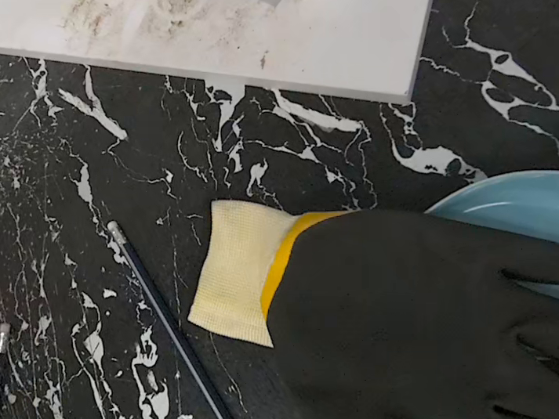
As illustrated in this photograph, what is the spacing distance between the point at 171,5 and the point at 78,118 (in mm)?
110

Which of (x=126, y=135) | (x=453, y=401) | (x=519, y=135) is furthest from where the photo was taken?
(x=126, y=135)

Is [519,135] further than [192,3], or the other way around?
[192,3]

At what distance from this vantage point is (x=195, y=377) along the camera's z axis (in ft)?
1.063

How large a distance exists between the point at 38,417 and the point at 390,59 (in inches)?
12.79

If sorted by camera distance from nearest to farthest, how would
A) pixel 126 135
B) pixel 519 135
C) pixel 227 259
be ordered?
pixel 519 135 < pixel 227 259 < pixel 126 135

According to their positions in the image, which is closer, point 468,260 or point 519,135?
point 468,260

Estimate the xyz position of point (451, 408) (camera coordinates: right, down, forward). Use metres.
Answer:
(0.080, 0.088, 0.266)

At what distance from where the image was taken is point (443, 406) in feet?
0.878

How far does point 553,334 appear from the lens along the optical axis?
258 mm

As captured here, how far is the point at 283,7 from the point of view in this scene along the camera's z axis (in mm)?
333

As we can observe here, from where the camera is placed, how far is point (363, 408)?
267mm

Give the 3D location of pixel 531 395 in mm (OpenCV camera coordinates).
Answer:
(111, 77, 256)

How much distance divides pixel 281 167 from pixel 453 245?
0.371 ft

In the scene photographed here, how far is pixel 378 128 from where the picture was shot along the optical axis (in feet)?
1.048

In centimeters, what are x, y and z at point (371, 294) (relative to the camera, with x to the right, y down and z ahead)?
(4.5, 4.0, 28.0)

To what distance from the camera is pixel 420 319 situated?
0.893 ft

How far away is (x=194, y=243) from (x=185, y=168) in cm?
4.9

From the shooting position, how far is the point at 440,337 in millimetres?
269

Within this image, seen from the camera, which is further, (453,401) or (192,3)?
(192,3)

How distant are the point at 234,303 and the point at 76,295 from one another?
0.423ft

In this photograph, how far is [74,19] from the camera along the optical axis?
1.281 feet

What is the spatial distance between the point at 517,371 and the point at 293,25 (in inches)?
8.44
